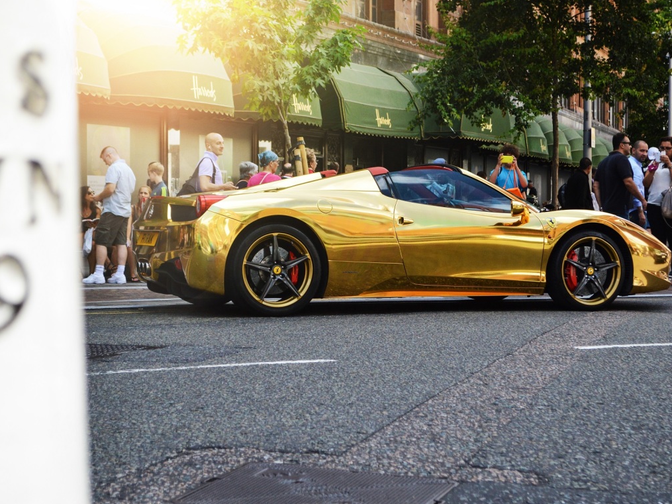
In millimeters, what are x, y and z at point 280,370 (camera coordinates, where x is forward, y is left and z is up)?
(5155, 295, -629)

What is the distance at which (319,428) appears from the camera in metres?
3.83

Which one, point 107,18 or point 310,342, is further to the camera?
point 107,18

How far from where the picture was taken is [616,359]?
551 cm

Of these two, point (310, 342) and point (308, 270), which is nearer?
point (310, 342)

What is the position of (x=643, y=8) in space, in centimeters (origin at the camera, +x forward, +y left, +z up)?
(2255, -723, 571)

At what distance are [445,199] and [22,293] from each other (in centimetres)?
792

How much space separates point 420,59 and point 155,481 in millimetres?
23975

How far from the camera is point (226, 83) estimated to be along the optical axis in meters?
16.5

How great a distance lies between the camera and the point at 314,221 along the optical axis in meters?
7.92

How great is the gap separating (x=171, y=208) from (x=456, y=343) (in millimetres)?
2945

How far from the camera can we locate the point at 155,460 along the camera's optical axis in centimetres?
337

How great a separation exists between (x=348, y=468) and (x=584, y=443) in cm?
94

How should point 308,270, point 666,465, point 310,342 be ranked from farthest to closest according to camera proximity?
point 308,270
point 310,342
point 666,465

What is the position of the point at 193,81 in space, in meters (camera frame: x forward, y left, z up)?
(15.65, 2.29, 2.74)

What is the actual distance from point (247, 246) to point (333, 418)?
12.6 ft

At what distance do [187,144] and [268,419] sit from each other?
14.5 meters

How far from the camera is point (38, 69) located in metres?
0.62

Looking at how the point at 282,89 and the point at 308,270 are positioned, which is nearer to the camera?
the point at 308,270

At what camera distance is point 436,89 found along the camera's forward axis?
74.3 feet

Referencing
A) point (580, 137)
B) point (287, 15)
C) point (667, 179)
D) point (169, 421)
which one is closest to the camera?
point (169, 421)

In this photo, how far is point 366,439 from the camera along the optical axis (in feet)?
12.0

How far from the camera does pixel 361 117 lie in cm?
2030
